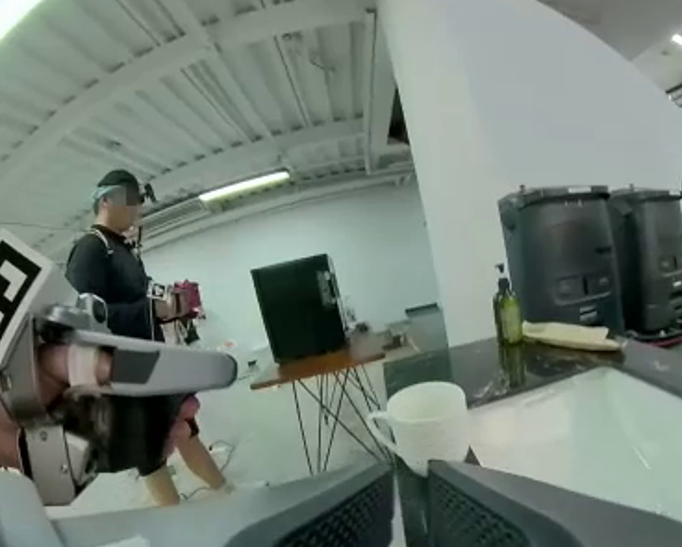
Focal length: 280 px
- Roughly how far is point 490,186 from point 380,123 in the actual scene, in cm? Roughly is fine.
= 228
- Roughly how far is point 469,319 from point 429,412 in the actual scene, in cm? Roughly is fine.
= 91
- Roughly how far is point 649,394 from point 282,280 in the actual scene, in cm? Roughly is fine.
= 139
